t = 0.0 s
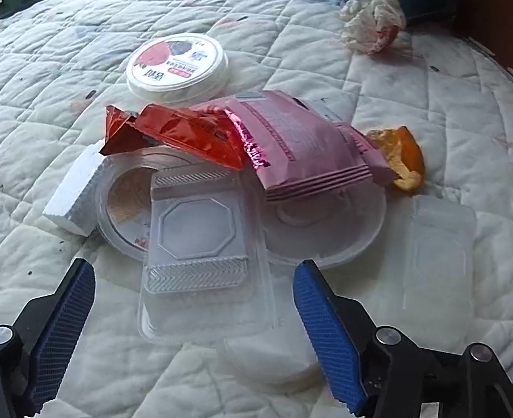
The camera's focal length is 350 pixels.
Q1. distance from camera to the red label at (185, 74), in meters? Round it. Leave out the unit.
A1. 0.27

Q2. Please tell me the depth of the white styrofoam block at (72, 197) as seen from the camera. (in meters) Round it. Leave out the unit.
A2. 0.18

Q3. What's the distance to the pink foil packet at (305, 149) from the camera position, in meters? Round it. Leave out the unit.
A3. 0.17

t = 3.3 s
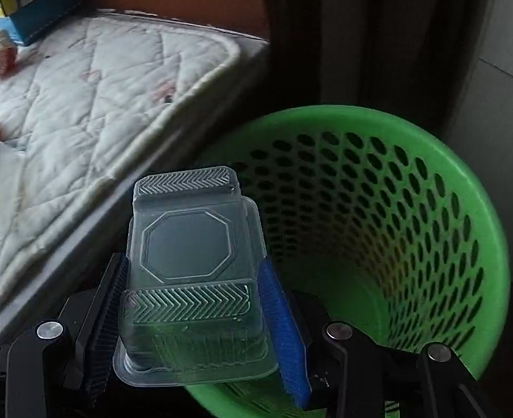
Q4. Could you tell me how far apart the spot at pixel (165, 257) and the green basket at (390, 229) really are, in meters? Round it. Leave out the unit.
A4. 0.31

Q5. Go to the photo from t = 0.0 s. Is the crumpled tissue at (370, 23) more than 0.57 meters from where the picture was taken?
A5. no

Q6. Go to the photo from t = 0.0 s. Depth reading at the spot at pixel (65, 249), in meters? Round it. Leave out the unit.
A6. 0.20

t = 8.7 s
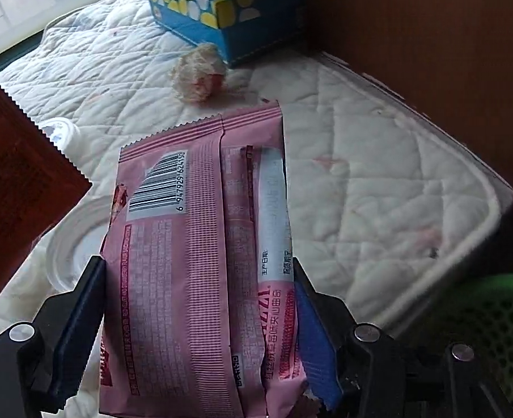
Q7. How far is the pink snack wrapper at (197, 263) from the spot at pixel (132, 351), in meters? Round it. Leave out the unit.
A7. 0.04

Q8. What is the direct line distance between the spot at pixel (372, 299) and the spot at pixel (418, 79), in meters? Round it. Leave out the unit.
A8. 0.20

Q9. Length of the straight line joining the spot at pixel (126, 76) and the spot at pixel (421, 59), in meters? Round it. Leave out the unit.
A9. 0.35

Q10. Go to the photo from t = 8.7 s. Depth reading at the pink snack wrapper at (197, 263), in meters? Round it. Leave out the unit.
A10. 0.11

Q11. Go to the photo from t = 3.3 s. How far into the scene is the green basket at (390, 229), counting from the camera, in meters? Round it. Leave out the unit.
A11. 0.37

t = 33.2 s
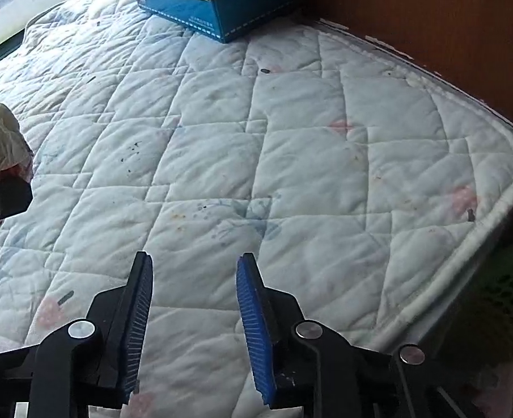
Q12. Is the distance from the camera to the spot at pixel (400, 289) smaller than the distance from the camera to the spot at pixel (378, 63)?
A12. yes

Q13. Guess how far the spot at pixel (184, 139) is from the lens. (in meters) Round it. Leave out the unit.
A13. 0.28

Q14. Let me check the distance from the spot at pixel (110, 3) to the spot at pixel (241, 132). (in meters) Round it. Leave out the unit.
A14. 0.43

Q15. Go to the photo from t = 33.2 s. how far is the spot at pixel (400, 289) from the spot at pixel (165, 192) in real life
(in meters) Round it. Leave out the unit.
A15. 0.17

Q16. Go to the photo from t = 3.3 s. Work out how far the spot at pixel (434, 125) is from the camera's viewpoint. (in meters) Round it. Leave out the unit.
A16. 0.62

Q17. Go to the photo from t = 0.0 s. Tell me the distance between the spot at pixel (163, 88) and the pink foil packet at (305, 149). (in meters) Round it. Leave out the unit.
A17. 0.15

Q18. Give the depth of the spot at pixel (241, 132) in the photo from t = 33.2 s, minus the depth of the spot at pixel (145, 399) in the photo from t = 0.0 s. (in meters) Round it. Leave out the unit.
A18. 0.11

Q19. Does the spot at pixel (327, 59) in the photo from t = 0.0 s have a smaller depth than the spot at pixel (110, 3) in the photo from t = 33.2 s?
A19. yes

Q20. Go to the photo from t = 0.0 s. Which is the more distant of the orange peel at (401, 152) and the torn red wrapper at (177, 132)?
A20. orange peel

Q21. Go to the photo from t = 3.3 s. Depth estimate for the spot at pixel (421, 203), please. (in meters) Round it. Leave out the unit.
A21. 0.31

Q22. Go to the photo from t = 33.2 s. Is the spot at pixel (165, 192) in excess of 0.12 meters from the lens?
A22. yes

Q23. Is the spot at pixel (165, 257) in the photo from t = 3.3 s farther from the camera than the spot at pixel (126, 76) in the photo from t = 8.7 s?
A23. no

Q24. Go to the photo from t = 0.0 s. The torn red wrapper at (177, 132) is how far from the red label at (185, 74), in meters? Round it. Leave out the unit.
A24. 0.12

